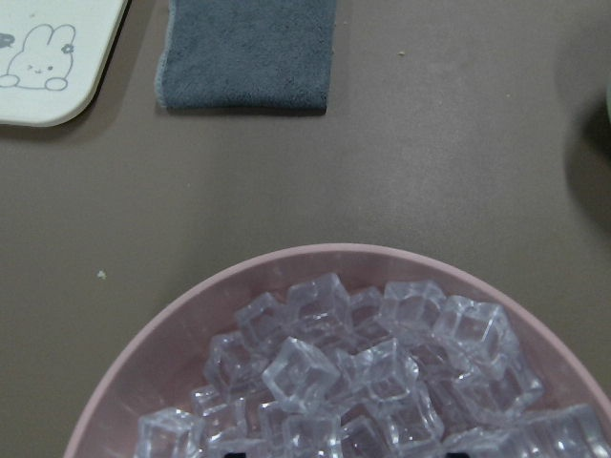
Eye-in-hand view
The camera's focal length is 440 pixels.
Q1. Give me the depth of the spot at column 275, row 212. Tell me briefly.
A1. The spot at column 275, row 212 sits about 29.0 cm away.

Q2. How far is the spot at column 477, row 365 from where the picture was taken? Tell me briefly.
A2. 17.5 cm.

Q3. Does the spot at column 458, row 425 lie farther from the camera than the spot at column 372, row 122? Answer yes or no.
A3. No.

